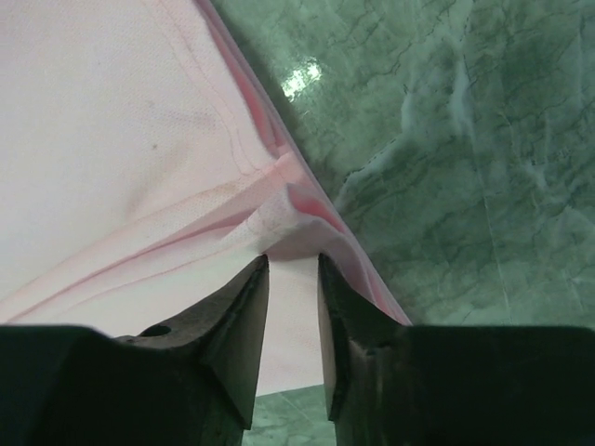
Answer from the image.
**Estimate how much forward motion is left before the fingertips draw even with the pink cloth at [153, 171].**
About 1.4 inches

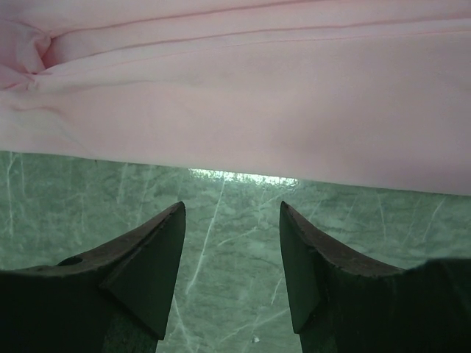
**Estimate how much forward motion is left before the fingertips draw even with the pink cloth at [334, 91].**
About 3.3 inches

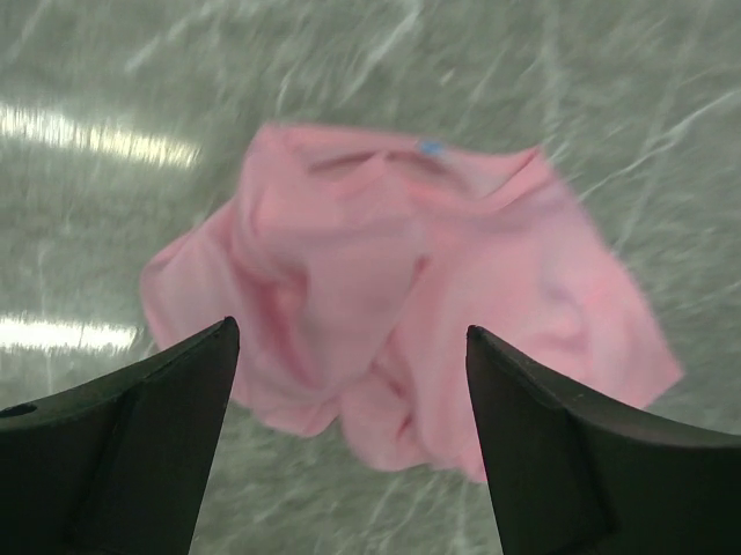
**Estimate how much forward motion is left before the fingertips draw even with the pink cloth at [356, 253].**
About 3.0 inches

